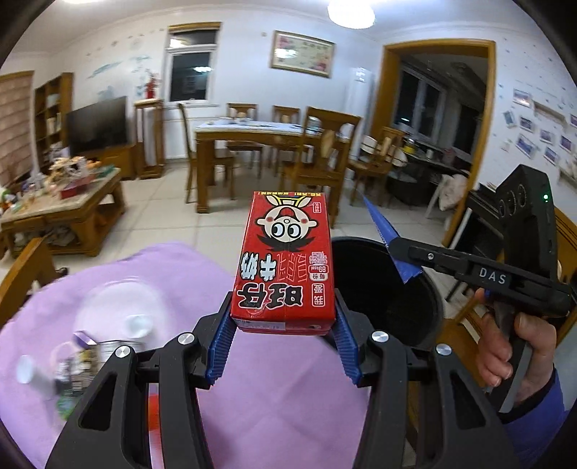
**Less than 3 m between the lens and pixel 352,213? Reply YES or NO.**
YES.

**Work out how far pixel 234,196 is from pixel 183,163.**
Approximately 1.46 m.

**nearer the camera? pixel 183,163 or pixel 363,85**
Pixel 363,85.

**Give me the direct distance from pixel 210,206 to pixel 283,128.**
Approximately 1.00 m.

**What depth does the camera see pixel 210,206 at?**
Approximately 2.06 m.

